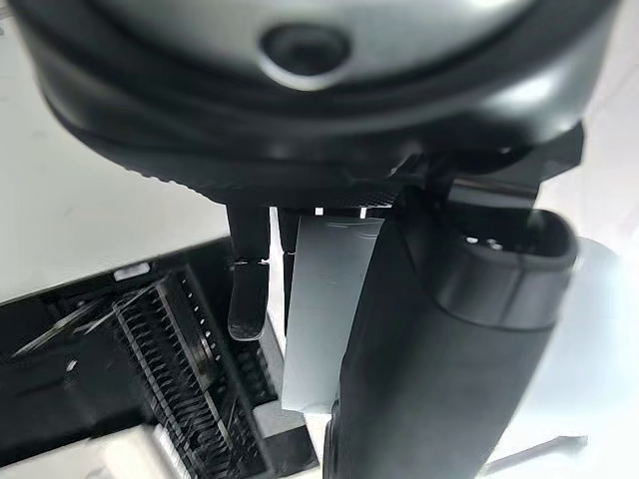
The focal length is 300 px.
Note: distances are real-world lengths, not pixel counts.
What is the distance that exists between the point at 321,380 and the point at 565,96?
0.099 m

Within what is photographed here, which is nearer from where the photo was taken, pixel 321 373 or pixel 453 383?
pixel 453 383

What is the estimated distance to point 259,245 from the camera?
0.450 feet

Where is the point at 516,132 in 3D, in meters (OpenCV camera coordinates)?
(0.032, -0.021, 0.053)

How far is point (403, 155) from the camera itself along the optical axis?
0.187 ft

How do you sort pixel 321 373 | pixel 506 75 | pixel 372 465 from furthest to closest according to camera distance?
pixel 321 373
pixel 372 465
pixel 506 75

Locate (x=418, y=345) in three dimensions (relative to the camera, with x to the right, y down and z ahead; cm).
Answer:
(1.8, 2.0, 6.3)

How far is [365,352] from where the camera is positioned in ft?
0.251

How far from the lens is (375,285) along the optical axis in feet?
0.238

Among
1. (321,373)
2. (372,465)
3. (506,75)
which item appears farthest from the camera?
(321,373)

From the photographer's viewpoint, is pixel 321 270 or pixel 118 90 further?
pixel 321 270

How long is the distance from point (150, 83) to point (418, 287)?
0.059 meters

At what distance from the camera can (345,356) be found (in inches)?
3.42

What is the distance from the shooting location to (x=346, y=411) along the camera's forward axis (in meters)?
0.082

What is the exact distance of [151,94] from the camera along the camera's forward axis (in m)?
0.050

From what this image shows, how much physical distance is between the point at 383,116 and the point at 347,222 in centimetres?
5.9

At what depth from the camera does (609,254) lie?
3.43 inches

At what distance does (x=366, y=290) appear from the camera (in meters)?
0.077

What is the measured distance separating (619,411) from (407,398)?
0.069 metres

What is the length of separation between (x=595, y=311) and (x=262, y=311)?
0.120m

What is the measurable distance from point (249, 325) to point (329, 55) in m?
0.116

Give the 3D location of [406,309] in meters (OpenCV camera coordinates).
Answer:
(0.016, 0.012, 0.064)

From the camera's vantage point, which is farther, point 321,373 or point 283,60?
point 321,373
